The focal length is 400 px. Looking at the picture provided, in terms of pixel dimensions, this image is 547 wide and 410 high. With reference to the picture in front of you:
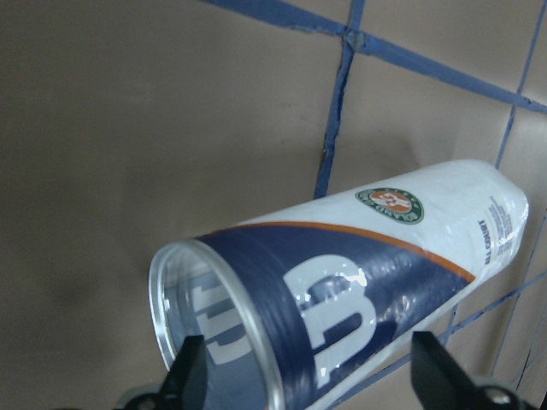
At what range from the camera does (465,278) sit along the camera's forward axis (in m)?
0.174

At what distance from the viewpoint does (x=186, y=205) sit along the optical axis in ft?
0.518

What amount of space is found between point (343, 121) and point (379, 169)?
0.050 metres

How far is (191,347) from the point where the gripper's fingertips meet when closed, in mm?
48

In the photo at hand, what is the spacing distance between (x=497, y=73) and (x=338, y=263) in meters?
0.263

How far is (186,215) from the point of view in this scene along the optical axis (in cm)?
15.9

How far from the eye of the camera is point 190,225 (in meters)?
0.162

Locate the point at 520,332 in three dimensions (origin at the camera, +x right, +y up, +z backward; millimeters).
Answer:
(410, -217, -665)

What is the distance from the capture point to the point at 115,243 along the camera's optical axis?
0.143 metres

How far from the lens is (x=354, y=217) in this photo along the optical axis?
151 millimetres

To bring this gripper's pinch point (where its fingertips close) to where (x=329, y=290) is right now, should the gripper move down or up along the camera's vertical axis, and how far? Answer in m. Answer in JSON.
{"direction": "up", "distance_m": 0.031}

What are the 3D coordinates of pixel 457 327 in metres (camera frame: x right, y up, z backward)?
(0.196, -0.134, -0.429)

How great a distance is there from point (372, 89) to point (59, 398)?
20.0 cm

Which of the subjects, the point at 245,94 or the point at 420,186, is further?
the point at 420,186

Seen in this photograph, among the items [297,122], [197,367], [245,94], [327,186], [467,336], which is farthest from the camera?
[467,336]

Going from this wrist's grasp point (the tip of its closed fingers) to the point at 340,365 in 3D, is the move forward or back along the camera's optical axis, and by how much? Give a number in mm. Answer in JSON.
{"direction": "back", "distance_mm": 37}

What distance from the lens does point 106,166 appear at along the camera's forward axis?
133mm

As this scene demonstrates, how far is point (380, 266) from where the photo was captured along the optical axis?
0.141 meters

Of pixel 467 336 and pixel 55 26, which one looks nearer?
pixel 55 26

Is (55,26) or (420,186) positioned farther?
(420,186)

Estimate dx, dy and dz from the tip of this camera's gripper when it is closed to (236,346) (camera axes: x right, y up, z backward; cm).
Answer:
(-3.0, -0.4, -1.4)

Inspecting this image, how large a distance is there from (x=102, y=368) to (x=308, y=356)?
0.296 feet

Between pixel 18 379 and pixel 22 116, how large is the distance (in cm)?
8.9

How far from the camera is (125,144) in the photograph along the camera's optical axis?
0.442 ft

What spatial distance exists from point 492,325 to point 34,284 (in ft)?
1.836

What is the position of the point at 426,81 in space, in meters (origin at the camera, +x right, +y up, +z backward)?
(0.092, 0.076, -0.245)

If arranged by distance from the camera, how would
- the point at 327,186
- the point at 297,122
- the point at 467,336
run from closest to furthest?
the point at 297,122, the point at 327,186, the point at 467,336
